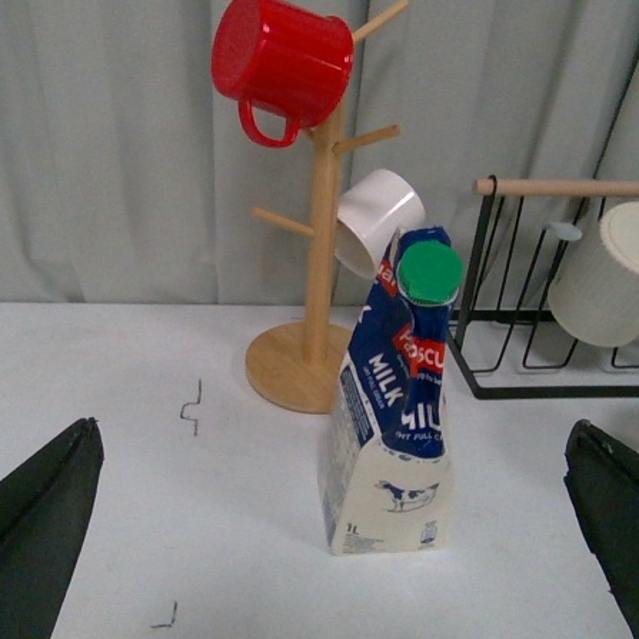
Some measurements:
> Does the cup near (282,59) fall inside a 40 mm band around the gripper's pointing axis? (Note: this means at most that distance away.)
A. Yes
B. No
A. Yes
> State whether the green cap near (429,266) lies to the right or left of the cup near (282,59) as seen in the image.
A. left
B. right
B. right
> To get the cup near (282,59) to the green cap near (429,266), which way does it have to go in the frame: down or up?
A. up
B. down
B. down
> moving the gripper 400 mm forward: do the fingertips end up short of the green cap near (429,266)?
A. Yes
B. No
B. No
